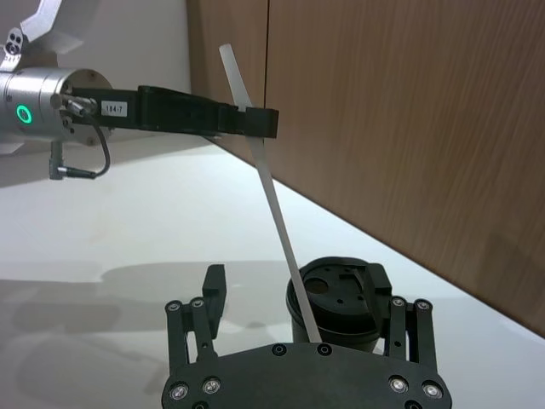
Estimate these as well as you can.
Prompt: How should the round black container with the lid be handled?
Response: Keep it upright and grip it gently.

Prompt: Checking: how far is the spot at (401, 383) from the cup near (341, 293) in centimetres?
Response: ~16.3 cm

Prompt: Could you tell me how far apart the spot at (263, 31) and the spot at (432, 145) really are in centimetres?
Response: ~39.3 cm

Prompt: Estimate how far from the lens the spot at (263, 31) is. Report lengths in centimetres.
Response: ~62.9 cm

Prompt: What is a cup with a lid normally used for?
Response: It is normally used to hold a drink and help stop it spilling.

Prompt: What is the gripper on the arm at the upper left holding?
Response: It is holding a long, thin, pale strip.

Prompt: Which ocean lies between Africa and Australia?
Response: The Indian Ocean lies between Africa and Australia.

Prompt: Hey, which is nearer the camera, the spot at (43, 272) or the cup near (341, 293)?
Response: The cup near (341, 293)

